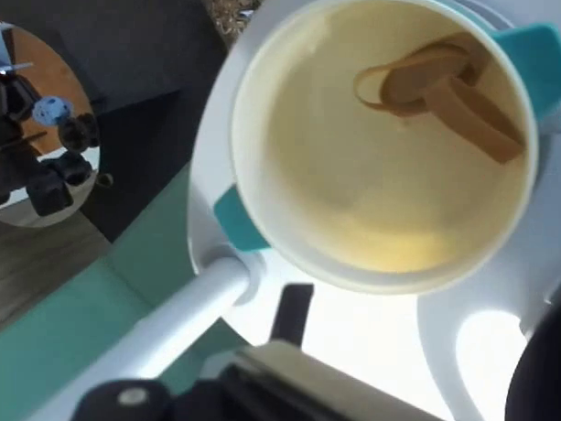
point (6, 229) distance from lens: 1.85 m
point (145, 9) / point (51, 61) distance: 0.34 m
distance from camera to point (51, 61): 1.53 m
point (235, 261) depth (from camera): 0.40 m
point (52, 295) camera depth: 1.43 m
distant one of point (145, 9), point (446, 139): point (145, 9)
